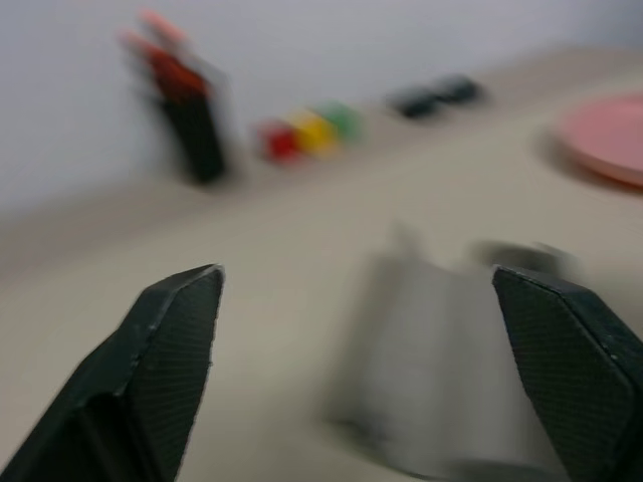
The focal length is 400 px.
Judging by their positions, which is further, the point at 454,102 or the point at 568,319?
the point at 454,102

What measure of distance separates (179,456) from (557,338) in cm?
7.4

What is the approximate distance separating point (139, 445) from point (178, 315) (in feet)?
0.073

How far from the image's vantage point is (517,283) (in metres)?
0.091

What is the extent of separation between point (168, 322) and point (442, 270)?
0.253 m

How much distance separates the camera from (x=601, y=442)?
62 millimetres

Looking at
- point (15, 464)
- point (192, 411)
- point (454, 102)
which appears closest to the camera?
point (15, 464)

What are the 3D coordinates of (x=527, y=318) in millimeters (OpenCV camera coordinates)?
(45, 17, 86)

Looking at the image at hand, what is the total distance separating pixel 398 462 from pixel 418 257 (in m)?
0.159

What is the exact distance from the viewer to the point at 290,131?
49.3 cm

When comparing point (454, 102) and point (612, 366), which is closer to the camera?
point (612, 366)

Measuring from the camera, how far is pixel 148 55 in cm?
46.6

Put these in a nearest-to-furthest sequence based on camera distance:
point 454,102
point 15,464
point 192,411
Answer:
point 15,464, point 192,411, point 454,102

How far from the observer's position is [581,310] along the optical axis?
70mm

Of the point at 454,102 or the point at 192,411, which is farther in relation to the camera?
the point at 454,102

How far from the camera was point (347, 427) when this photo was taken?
20.5cm

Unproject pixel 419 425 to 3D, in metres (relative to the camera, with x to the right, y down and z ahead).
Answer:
(0.050, 0.093, 0.201)

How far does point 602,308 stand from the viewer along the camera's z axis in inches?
2.75

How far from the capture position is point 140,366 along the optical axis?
0.060m

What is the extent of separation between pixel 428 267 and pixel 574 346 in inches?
9.16

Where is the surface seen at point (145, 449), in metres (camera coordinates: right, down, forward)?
(-0.028, 0.032, 0.061)

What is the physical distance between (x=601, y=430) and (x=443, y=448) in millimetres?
147

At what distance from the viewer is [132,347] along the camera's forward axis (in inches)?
2.45
